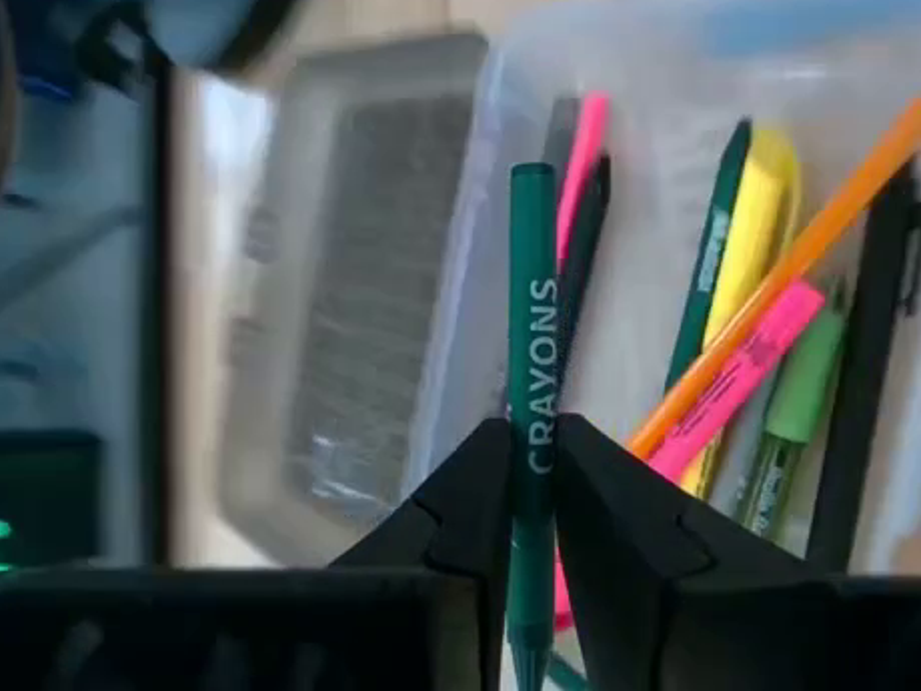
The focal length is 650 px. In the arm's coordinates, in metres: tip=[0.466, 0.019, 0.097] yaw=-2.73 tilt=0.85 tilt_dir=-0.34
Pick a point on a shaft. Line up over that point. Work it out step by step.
Shaft: pixel (527, 495)
Where the gripper would land: (717, 453)
Error right in the image ≈ 0.007 m (measured in the arm's xy plane; from this camera angle, the point appears left of the landing spot)
Error up in the image ≈ -0.007 m
Image right, in the arm's axes = (cos(yaw), sin(yaw)) = (cos(-2.73), sin(-2.73)) = (-0.916, -0.400)
Image up, in the arm's axes = (-sin(yaw), cos(yaw)) = (0.400, -0.916)
Move = error right * image right + error up * image up = 0.007 * (-0.916, -0.400) + (-0.007) * (0.400, -0.916) = (-0.009, 0.004) m
Goal = tip + move = (0.466, 0.019) + (-0.009, 0.004) = (0.457, 0.023) m
Distance to move = sqrt((-0.009)^2 + 0.004^2) = 0.010 m
Lined up before the move (within 0.02 m)? 0.010 < 0.02, so yes
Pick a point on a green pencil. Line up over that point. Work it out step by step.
Green pencil: pixel (531, 351)
Where the gripper would land: (717, 453)
Error right in the image ≈ 0.008 m (measured in the arm's xy plane; from this camera angle, the point appears left of the landing spot)
Error up in the image ≈ 0.014 m
Image right, in the arm's axes = (cos(yaw), sin(yaw)) = (cos(-2.73), sin(-2.73)) = (-0.916, -0.400)
Image up, in the arm's axes = (-sin(yaw), cos(yaw)) = (0.400, -0.916)
Move = error right * image right + error up * image up = 0.008 * (-0.916, -0.400) + 0.014 * (0.400, -0.916) = (-0.002, -0.016) m
Goal = tip + move = (0.466, 0.019) + (-0.002, -0.016) = (0.464, 0.003) m
Distance to move = sqrt((-0.002)^2 + (-0.016)^2) = 0.016 m
Lined up before the move (within 0.02 m)? 0.016 < 0.02, so yes
